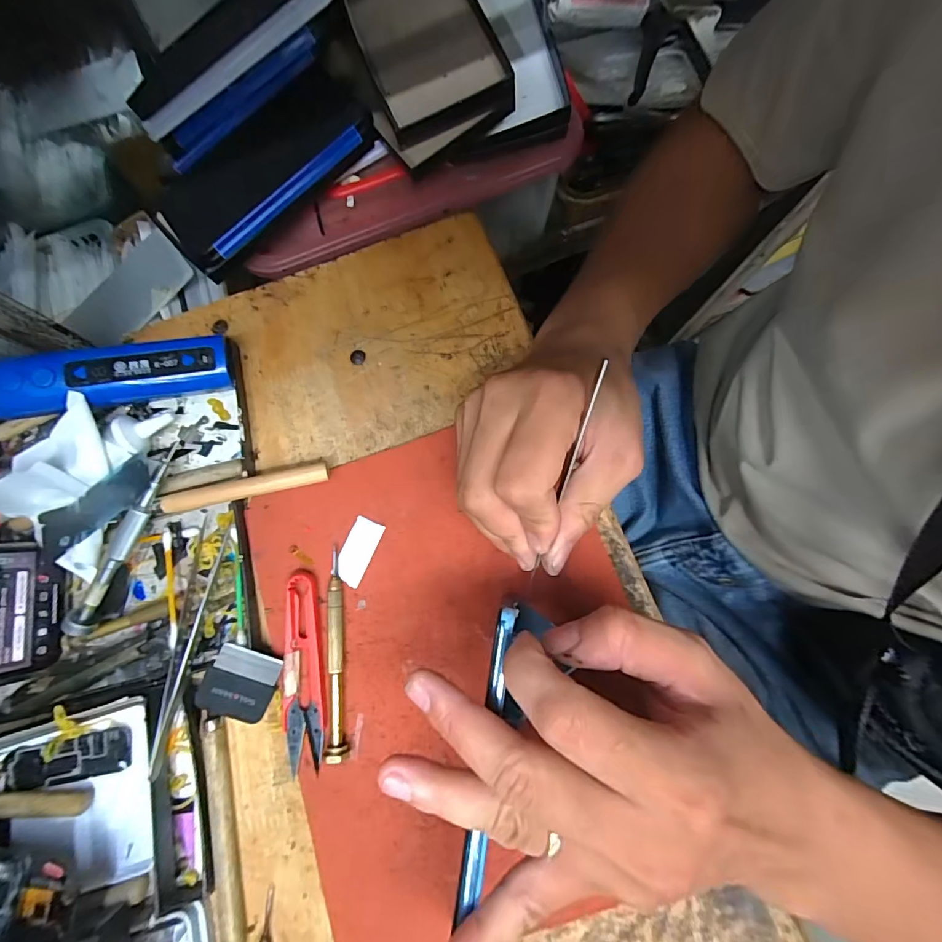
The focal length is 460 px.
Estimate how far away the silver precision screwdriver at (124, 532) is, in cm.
26.2
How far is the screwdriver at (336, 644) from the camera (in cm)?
25.6
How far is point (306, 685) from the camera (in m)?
0.252
